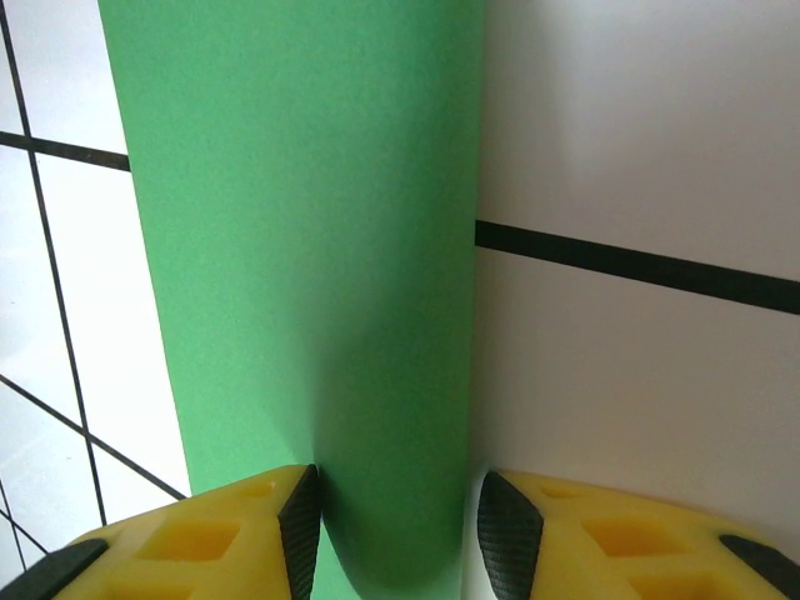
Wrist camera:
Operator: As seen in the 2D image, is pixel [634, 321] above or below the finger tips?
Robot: above
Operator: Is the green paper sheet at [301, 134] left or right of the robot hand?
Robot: left
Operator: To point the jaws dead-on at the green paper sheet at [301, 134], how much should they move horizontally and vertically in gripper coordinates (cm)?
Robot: left by 1.8 cm and up by 6.2 cm
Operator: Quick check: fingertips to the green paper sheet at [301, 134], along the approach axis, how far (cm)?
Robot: approximately 1.4 cm
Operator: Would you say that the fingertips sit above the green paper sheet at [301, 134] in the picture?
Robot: no
